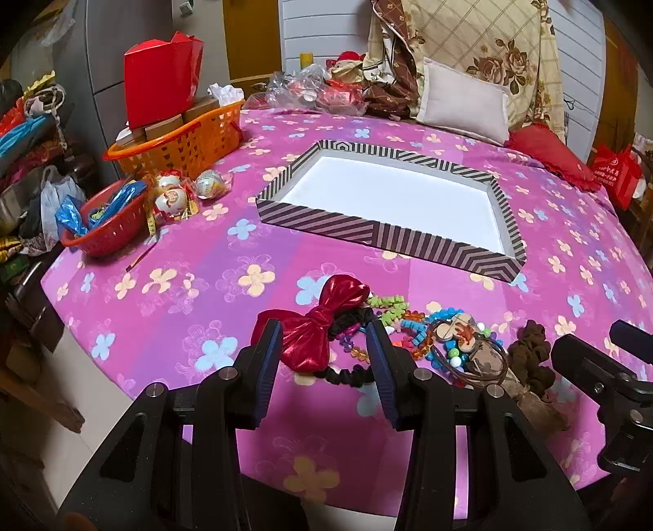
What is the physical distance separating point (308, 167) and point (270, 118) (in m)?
0.384

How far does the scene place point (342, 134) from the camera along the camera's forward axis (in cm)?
56.6

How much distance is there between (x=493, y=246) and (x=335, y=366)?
0.255 meters

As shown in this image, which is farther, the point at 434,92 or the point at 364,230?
the point at 434,92

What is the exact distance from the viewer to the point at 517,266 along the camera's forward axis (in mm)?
214

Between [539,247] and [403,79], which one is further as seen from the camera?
[403,79]

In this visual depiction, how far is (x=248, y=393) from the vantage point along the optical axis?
0.071 metres

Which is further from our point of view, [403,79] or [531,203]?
[403,79]

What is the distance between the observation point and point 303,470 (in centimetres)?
13.1

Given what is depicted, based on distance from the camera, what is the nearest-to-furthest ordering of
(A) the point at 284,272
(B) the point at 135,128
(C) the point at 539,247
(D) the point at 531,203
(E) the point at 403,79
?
(A) the point at 284,272 → (C) the point at 539,247 → (B) the point at 135,128 → (D) the point at 531,203 → (E) the point at 403,79

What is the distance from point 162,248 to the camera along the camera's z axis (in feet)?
0.957

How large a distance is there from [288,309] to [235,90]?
524mm

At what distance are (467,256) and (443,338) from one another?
0.101 metres

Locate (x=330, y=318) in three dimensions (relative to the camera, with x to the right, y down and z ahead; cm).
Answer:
(0.6, 3.9, 19.2)

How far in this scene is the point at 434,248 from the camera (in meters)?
0.246

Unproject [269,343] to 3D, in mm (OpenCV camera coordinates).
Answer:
(-22, 31, 98)

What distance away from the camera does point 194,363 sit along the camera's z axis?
187 mm

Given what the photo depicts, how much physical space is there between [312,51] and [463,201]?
113.8 cm

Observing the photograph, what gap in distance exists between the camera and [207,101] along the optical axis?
416 mm

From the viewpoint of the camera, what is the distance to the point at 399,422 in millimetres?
65

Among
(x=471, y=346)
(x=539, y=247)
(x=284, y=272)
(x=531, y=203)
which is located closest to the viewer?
(x=471, y=346)

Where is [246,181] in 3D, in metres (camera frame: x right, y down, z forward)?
(-0.131, -0.147, 0.401)

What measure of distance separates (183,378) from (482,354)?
243 millimetres
